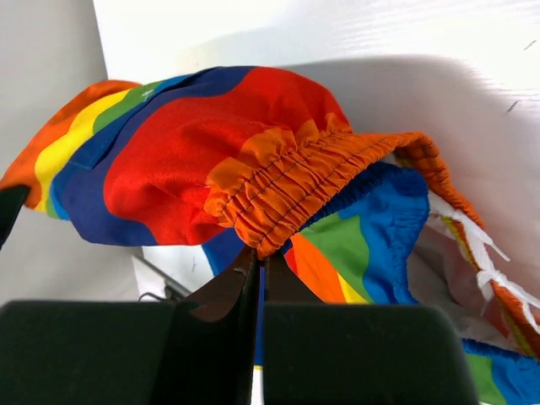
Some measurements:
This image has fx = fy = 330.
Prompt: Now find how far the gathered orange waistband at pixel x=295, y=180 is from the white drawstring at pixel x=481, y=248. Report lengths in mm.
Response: roughly 181 millimeters

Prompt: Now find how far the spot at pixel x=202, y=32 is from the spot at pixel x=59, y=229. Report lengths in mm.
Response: roughly 599 millimeters

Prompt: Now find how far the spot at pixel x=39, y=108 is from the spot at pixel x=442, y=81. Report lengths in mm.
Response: roughly 786 millimeters

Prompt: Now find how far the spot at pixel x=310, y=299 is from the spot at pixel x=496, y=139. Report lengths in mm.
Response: roughly 211 millimeters

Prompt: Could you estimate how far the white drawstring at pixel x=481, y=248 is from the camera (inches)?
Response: roughly 9.3 inches

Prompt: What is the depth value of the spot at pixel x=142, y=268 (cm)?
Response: roughly 84.5 centimeters

